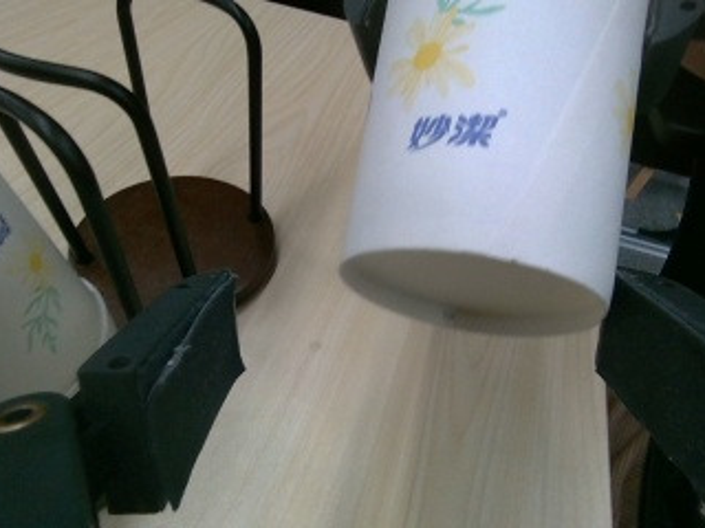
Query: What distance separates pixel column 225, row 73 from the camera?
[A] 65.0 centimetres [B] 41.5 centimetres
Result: [B] 41.5 centimetres
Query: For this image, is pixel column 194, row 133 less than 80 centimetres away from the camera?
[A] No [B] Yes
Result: [B] Yes
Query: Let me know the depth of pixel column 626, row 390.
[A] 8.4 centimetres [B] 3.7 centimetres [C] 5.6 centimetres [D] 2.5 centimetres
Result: [A] 8.4 centimetres
